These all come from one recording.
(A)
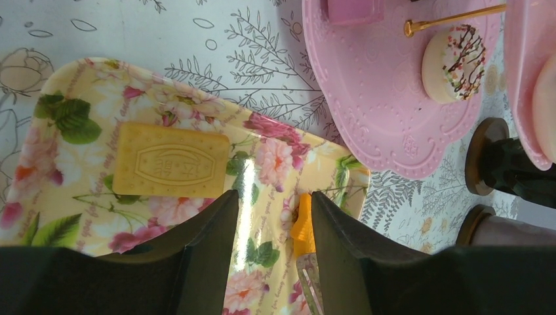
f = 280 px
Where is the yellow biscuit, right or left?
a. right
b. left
b

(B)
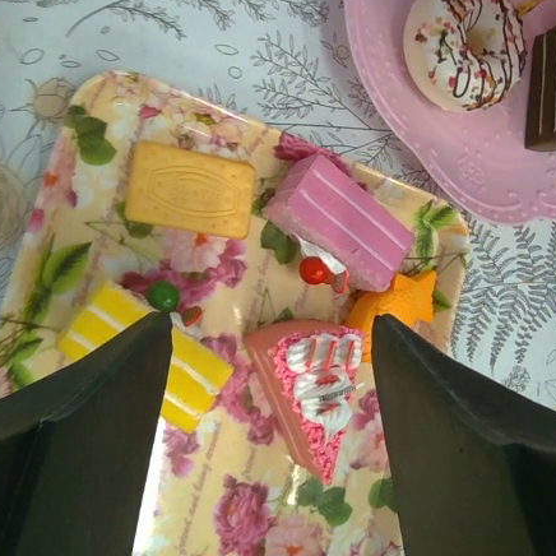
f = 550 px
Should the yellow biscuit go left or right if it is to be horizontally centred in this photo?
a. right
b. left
a

